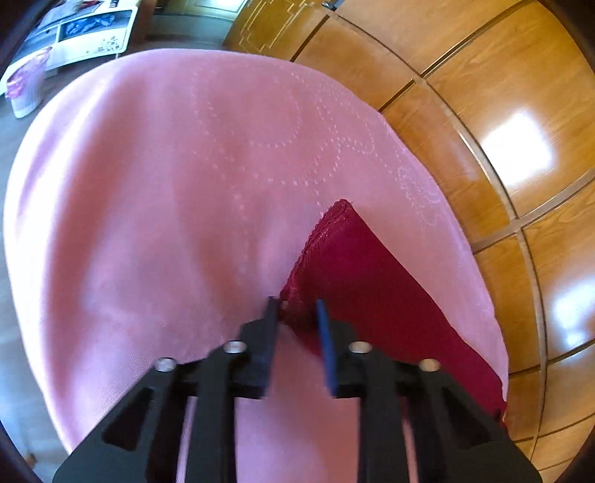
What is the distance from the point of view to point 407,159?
346 millimetres

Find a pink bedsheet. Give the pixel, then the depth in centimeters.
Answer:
(156, 208), 10.0 centimeters

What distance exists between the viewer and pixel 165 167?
0.109 m

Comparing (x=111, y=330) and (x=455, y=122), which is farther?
(x=455, y=122)

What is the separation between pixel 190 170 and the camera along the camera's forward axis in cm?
11.8

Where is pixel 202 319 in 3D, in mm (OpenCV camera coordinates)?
(-45, 34, 96)

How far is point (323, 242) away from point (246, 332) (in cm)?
8.7

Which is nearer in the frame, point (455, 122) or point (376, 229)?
point (376, 229)

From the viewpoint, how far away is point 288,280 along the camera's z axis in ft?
0.413

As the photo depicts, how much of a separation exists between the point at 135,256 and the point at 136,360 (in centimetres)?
4.8

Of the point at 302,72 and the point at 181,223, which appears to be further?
the point at 302,72

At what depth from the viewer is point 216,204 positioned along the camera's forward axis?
4.77 inches

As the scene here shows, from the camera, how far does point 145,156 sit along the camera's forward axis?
4.06 inches

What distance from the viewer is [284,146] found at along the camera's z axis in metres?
0.174

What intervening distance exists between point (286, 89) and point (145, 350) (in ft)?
0.874

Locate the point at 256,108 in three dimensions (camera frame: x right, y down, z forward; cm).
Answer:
(-3.7, -12.2, 17.3)

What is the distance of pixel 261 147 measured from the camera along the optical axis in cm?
15.8

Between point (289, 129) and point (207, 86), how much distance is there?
0.278ft
